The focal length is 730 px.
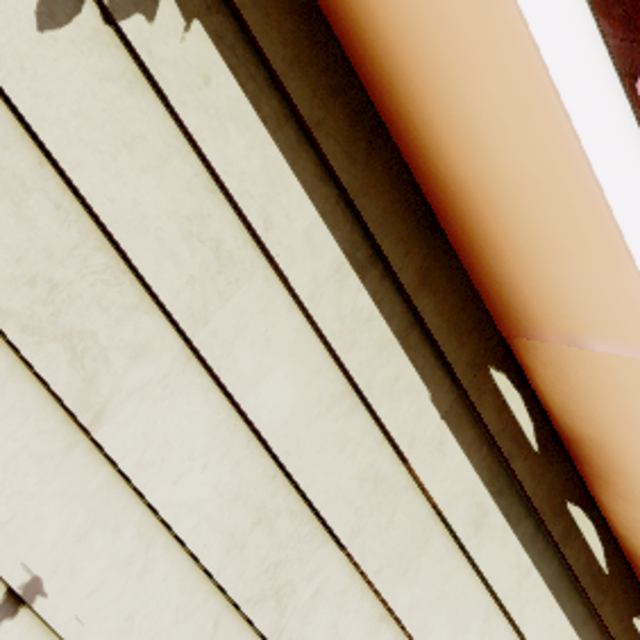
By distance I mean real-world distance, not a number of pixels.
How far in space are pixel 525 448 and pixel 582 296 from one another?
59 centimetres

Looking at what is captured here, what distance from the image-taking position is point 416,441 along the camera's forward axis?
73.9 inches

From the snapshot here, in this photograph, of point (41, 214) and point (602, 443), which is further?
point (602, 443)

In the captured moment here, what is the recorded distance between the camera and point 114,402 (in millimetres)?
1379

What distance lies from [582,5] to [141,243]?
0.97 m

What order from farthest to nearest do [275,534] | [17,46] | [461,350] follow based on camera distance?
1. [461,350]
2. [275,534]
3. [17,46]

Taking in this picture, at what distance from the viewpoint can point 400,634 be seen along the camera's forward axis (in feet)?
6.33

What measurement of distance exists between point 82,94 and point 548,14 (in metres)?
0.87

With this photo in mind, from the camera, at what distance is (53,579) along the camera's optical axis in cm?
136

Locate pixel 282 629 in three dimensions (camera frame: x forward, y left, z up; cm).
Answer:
(169, 9, -64)

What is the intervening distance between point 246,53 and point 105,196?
1.44ft

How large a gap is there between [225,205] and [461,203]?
60 cm

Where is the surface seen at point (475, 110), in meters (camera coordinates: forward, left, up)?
(1.49, -0.33, 0.45)

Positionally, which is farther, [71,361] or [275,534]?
[275,534]

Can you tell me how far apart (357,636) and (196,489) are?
60cm

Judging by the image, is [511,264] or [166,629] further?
[511,264]

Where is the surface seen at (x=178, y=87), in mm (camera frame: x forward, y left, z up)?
(1360, 280, 461)

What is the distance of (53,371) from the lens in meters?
1.30

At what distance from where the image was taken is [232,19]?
143cm

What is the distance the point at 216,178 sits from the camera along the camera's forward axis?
1.46 metres

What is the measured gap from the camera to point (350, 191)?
1653 mm

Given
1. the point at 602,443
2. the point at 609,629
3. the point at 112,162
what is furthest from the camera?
the point at 609,629

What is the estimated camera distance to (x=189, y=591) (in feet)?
5.07
